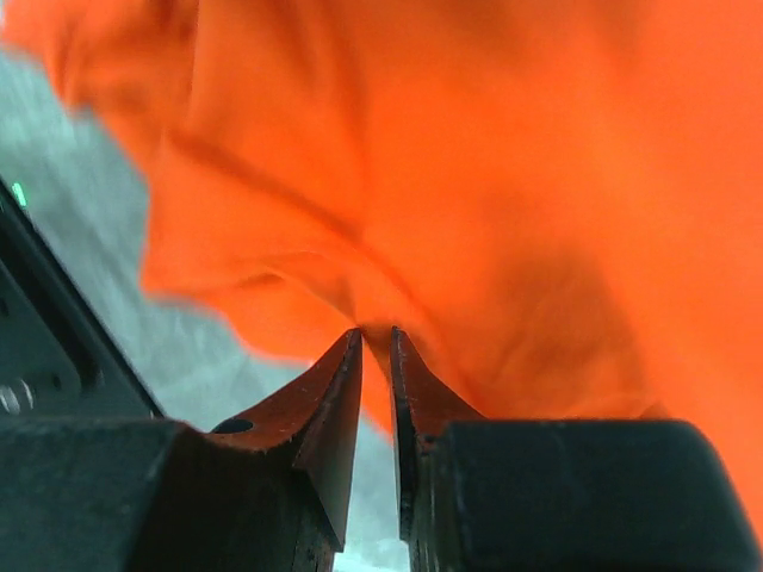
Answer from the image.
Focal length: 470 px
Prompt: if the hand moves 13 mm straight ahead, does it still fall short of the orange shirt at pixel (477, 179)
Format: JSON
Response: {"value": true}

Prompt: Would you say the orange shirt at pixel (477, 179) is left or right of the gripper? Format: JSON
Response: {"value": "right"}

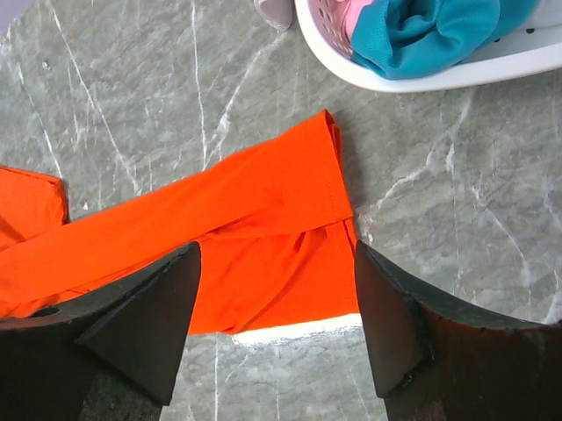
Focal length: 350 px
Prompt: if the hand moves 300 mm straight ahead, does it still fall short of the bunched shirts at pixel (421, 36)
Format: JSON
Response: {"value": false}

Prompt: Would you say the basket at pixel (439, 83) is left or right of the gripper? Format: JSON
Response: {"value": "right"}

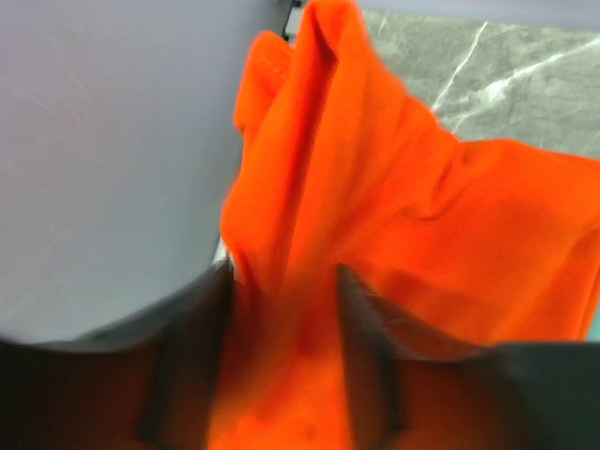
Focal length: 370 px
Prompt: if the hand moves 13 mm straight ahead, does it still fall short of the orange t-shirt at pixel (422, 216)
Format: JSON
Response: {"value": true}

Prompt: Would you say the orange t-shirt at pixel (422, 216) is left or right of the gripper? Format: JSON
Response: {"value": "right"}

